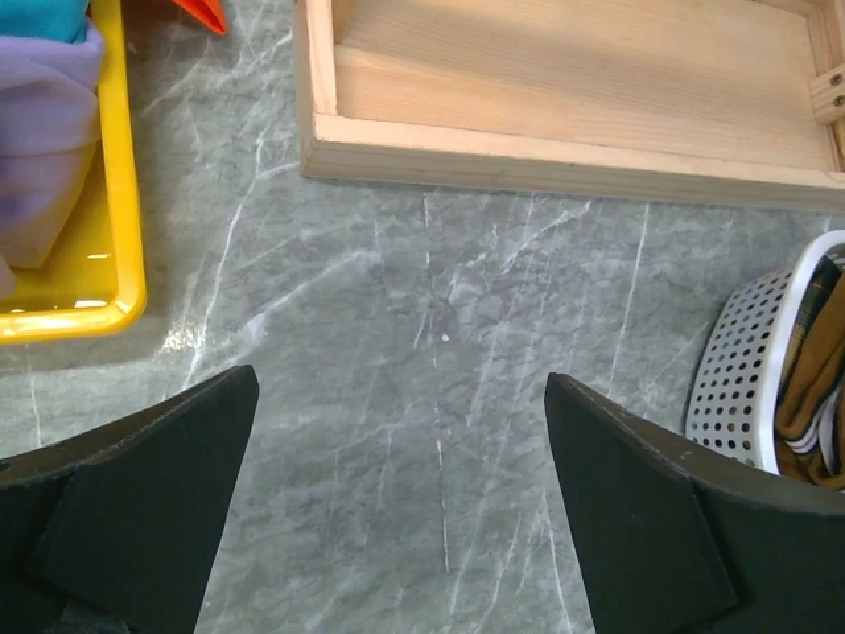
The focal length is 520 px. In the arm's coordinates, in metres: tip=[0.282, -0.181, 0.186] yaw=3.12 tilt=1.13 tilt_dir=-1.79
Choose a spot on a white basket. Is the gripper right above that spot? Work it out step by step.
White basket: at (734, 390)
Spot straight below the gripper: (296, 404)
Error right in the picture ≈ 0.290 m
Error up in the picture ≈ 0.016 m
Picture right, in the arm's axes = (cos(yaw), sin(yaw)) = (cos(3.12), sin(3.12)) = (-1.000, 0.022)
Picture up, in the arm's axes = (-sin(yaw), cos(yaw)) = (-0.022, -1.000)
Move = error right × picture right + error up × picture up = 0.290 × (-1.000, 0.022) + 0.016 × (-0.022, -1.000) = (-0.290, -0.010) m
New position = tip + move = (0.282, -0.181) + (-0.290, -0.010) = (-0.008, -0.191) m
Length of the move = √((-0.290)² + (-0.010)²) = 0.290 m
Lined up (within 0.02 m)? 0.290 ≥ 0.02, so no
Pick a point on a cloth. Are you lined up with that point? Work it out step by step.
Cloth: at (48, 78)
Spot straight below the gripper: (296, 404)
Error right in the picture ≈ -0.120 m
Error up in the picture ≈ 0.118 m
Picture right, in the arm's axes = (cos(yaw), sin(yaw)) = (cos(3.12), sin(3.12)) = (-1.000, 0.022)
Picture up, in the arm's axes = (-sin(yaw), cos(yaw)) = (-0.022, -1.000)
Move = error right × picture right + error up × picture up = -0.120 × (-1.000, 0.022) + 0.118 × (-0.022, -1.000) = (0.117, -0.121) m
New position = tip + move = (0.282, -0.181) + (0.117, -0.121) = (0.399, -0.302) m
Length of the move = √(0.117² + (-0.121)²) = 0.168 m
Lined up (within 0.02 m)? 0.168 ≥ 0.02, so no
